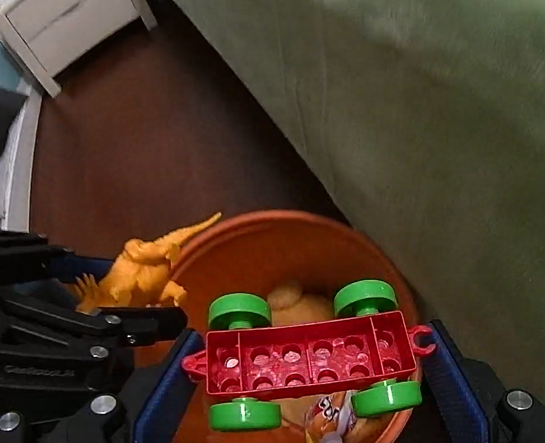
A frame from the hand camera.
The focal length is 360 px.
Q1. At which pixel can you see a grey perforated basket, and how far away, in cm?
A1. I don't see any grey perforated basket in this image.

